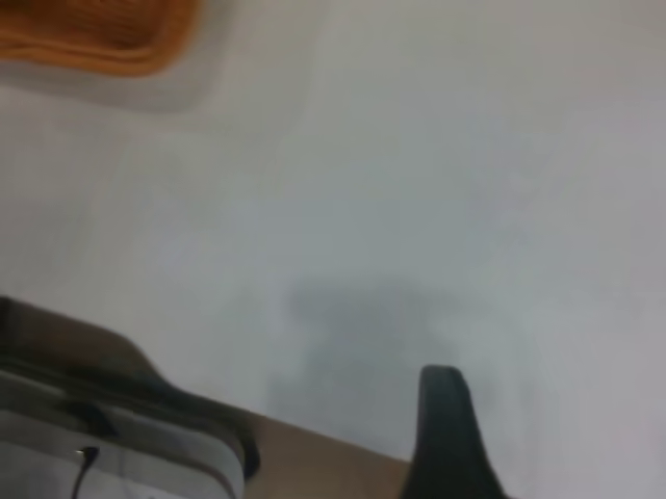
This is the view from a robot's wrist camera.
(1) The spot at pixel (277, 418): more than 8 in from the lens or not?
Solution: Yes.
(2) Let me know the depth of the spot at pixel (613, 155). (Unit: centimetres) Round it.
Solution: 48 cm.
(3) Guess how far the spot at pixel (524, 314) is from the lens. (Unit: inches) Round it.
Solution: 18 in.
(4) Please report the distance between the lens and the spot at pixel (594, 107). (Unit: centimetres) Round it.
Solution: 48 cm.
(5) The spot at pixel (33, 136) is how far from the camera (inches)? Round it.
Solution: 17 in.
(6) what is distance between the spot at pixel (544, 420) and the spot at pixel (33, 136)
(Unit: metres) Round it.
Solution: 0.41 m.
